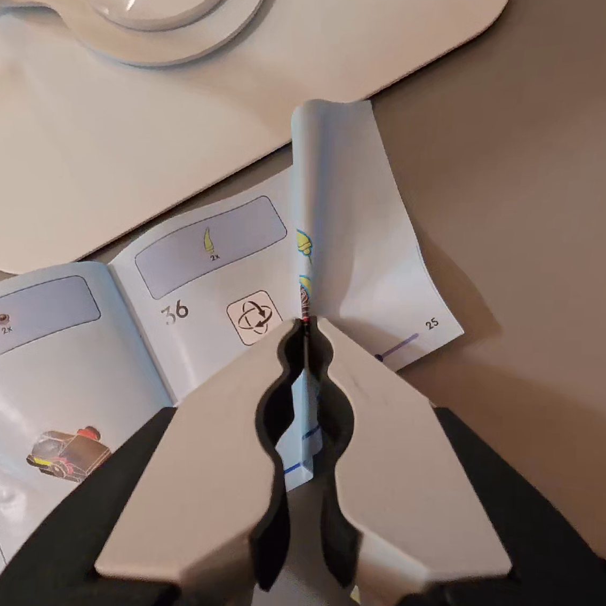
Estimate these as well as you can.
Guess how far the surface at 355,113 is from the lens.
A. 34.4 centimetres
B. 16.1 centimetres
B.

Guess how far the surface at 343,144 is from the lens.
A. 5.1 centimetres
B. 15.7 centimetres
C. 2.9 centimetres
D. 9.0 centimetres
B.

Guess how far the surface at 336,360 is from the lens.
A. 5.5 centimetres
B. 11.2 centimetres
B.

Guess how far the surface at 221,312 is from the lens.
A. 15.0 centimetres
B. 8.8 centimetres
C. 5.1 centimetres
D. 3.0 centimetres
A.

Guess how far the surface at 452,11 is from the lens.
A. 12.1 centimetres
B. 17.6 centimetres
B.

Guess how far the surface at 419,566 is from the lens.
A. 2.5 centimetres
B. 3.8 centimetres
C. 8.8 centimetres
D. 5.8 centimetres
D.

